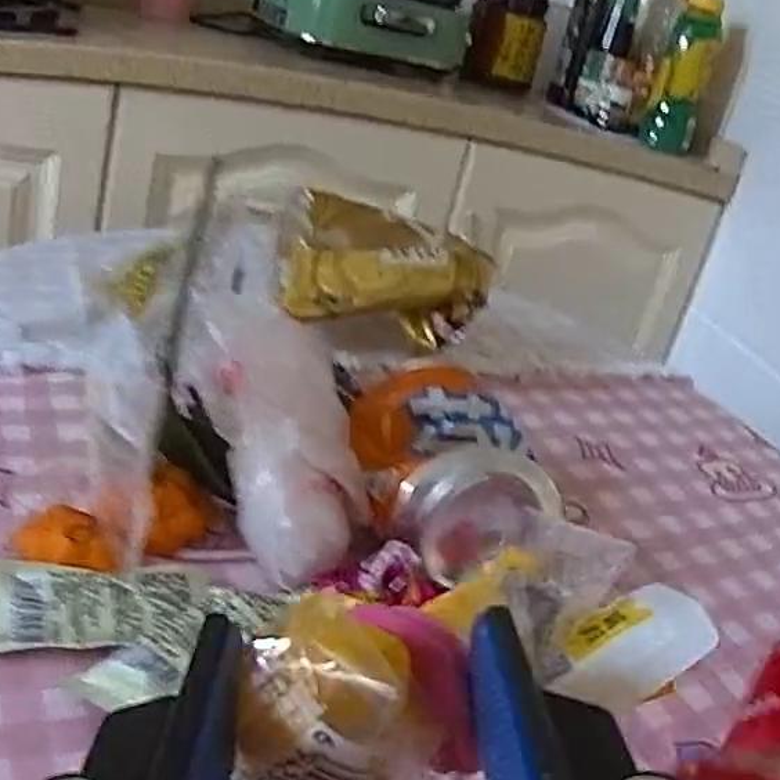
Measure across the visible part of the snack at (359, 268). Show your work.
Physical span ≈ 11.6 cm
Edges: (278, 245), (481, 304)
Span in pixels = sqrt((481 - 278)^2 + (304 - 245)^2) = 211 px
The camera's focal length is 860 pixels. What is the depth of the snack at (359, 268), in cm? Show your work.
Depth = focal length * physical span / span in pixels = 860 * 11.6 / 211 = 47.3 cm
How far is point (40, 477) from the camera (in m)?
0.320
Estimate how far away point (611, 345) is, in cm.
58.4
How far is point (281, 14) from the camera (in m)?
1.016
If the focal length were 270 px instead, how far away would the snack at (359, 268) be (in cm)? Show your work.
Depth = focal length * physical span / span in pixels = 270 * 11.6 / 211 = 14.8 cm
